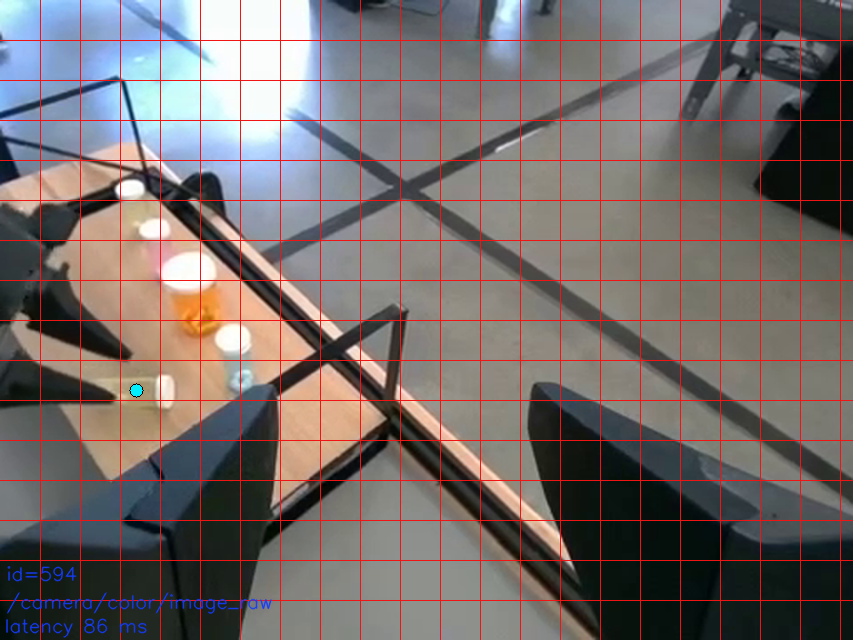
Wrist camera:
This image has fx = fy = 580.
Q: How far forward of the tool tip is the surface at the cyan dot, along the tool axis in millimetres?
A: 332
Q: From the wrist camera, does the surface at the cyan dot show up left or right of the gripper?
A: left
